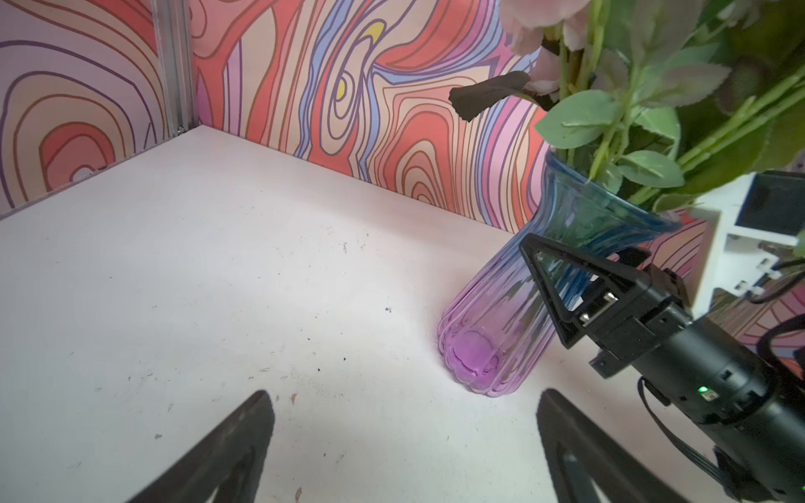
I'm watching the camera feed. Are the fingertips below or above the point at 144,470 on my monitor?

Above

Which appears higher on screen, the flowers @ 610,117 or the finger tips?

The flowers @ 610,117

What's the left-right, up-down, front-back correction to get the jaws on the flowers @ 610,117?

Right by 130 mm, up by 77 mm, forward by 127 mm

